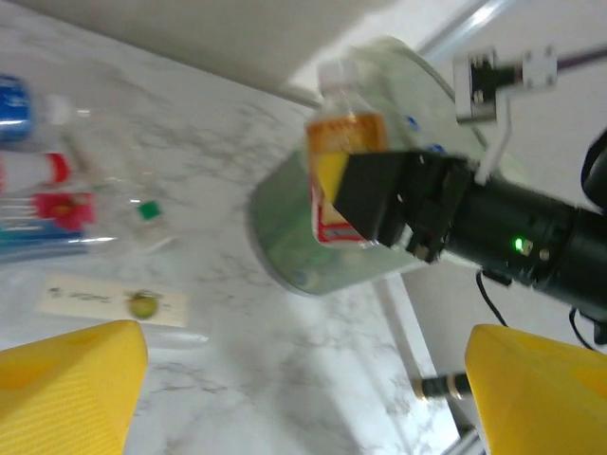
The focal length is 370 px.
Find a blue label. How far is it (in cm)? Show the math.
Location: (15, 101)
Opposite edges: (16, 78), (16, 140)
Size in pixels = 140 - 78 = 62 px
Actual size ~ 5.8 cm
Depth = focal length * actual size / size in pixels = 370 * 5.8 / 62 = 34.6 cm
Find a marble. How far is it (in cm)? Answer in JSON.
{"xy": [296, 373], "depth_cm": 49.2}
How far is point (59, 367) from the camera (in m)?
0.069
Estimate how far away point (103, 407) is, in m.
0.078
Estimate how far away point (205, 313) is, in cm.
44.3
